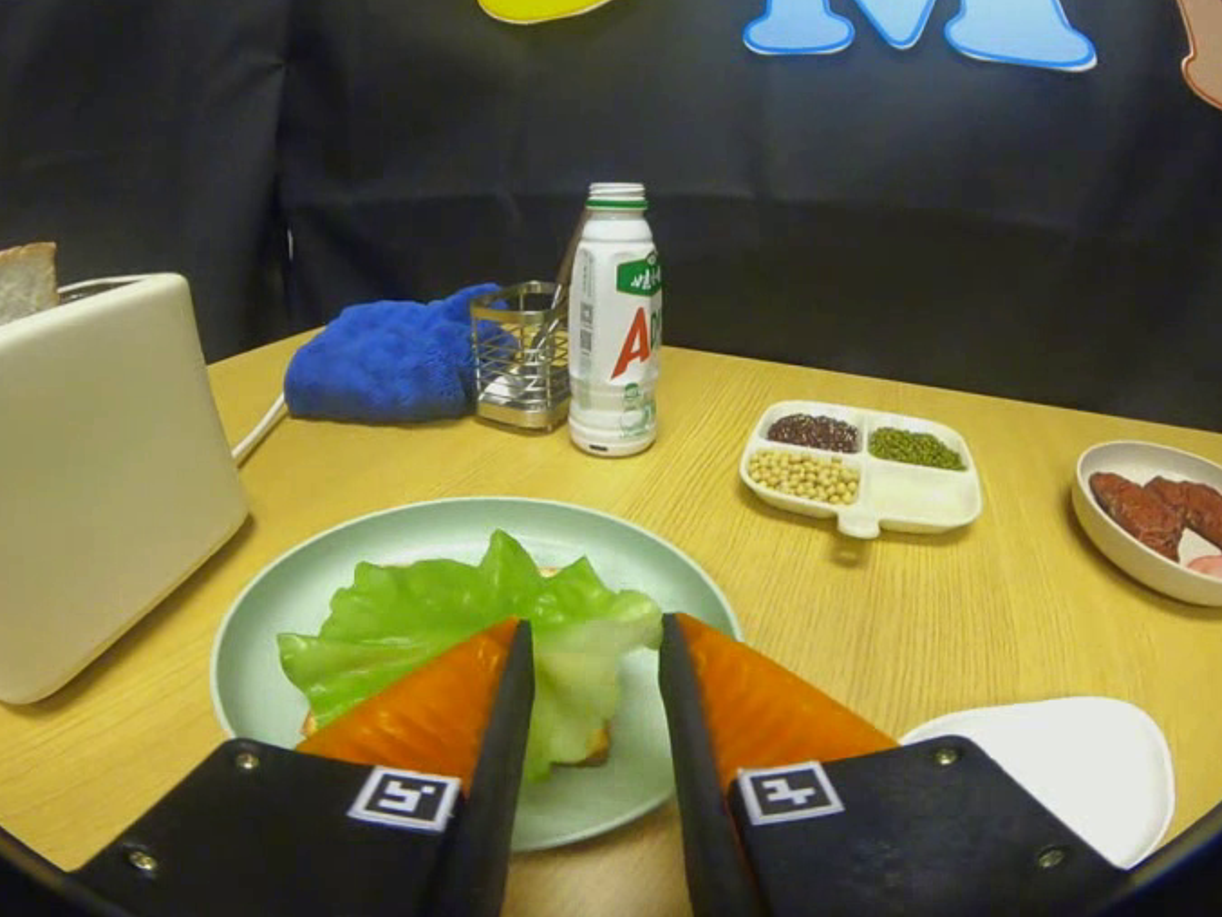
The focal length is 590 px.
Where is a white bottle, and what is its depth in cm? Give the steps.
Position in the image: (615, 322)
Opposite edges: (566, 321), (660, 321)
Size in pixels = 660 − 566 = 94 px
True size ≈ 6.2 cm
Depth = focal length × true size ÷ size in pixels = 590 × 6.2 ÷ 94 = 38.9 cm
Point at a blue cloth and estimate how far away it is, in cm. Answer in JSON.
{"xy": [389, 359], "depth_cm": 43.2}
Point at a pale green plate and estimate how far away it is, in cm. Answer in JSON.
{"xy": [279, 603], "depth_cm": 20.2}
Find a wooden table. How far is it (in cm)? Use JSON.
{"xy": [984, 603], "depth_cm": 23.8}
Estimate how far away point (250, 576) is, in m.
0.25
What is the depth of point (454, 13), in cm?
64.5
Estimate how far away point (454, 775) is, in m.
0.07
